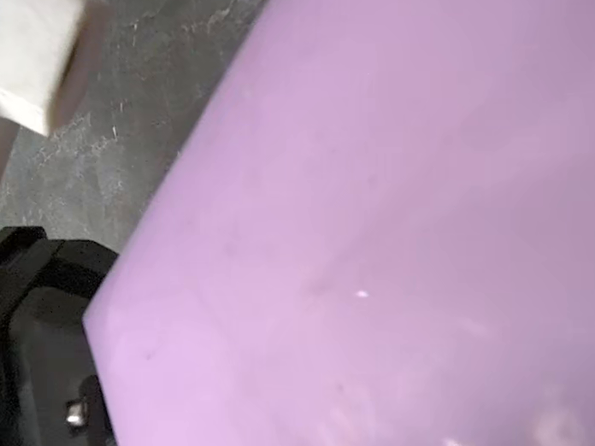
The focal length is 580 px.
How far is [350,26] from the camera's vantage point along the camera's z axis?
0.066 metres

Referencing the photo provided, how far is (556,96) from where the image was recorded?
52 mm

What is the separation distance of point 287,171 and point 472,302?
0.091 feet

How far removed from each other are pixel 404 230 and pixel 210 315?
3.6 centimetres

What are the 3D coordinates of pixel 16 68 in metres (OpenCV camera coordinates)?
(-0.058, -0.029, 0.117)

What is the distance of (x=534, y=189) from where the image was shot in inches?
2.13

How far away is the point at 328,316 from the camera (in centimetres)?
7.1

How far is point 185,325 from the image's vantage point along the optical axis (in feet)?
0.292

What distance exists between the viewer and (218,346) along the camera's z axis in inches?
3.32

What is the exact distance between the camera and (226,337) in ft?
0.273

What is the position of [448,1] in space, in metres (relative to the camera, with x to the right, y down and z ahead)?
(0.014, -0.019, 0.058)

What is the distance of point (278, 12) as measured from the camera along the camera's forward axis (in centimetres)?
7.4

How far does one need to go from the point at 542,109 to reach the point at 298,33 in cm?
3.0

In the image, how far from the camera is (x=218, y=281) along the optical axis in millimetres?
84

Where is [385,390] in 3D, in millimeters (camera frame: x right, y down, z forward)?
(10, 18, 65)

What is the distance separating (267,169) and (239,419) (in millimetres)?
34
